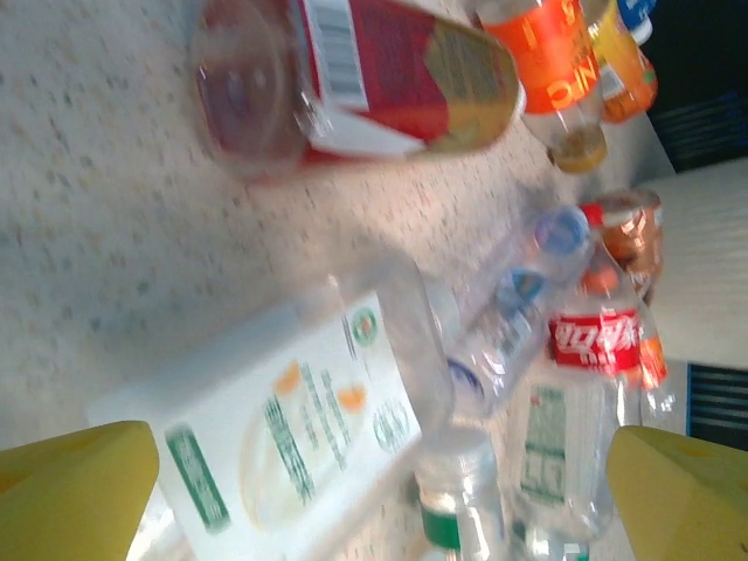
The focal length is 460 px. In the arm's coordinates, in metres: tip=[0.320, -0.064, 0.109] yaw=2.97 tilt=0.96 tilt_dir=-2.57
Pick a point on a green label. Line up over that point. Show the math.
Green label: at (180, 438)
Going straight down, the gripper lands at: (255, 415)
Error right in the picture ≈ -0.021 m
Error up in the picture ≈ -0.004 m
Picture right, in the arm's axes = (cos(yaw), sin(yaw)) = (cos(2.97), sin(2.97)) = (-0.985, 0.171)
Picture up, in the arm's axes = (-sin(yaw), cos(yaw)) = (-0.171, -0.985)
Move = error right × picture right + error up × picture up = -0.021 × (-0.985, 0.171) + (-0.004) × (-0.171, -0.985) = (0.021, 0.000) m
New position = tip + move = (0.320, -0.064) + (0.021, 0.000) = (0.341, -0.064) m
Length of the move = √(0.021² + 0.000²) = 0.021 m
Lined up to begin with (within 0.02 m)? 0.021 ≥ 0.02, so no
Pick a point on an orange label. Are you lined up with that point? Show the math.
Orange label: at (652, 357)
Going straight down, the gripper lands at: (255, 415)
Error right in the picture ≈ 0.385 m
Error up in the picture ≈ 0.002 m
Picture right, in the arm's axes = (cos(yaw), sin(yaw)) = (cos(2.97), sin(2.97)) = (-0.985, 0.171)
Picture up, in the arm's axes = (-sin(yaw), cos(yaw)) = (-0.171, -0.985)
Move = error right × picture right + error up × picture up = 0.385 × (-0.985, 0.171) + 0.002 × (-0.171, -0.985) = (-0.380, 0.064) m
New position = tip + move = (0.320, -0.064) + (-0.380, 0.064) = (-0.060, 0.000) m
Length of the move = √((-0.380)² + 0.064²) = 0.385 m
Lined up (within 0.02 m)? 0.385 ≥ 0.02, so no
